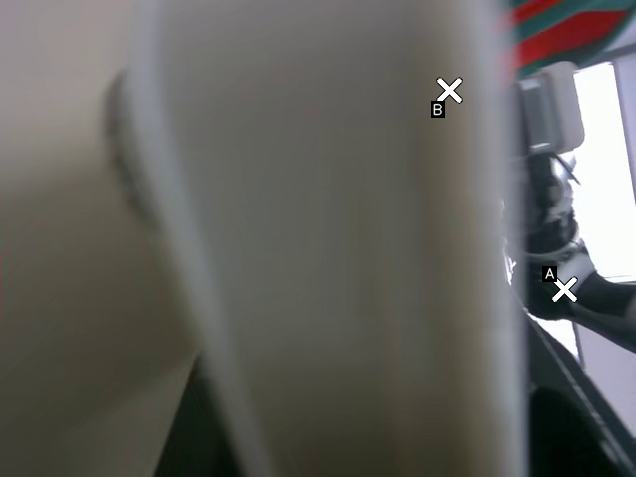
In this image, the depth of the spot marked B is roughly 80 millimeters.
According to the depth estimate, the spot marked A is 354 millimeters from the camera.
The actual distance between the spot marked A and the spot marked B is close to 346 millimeters.
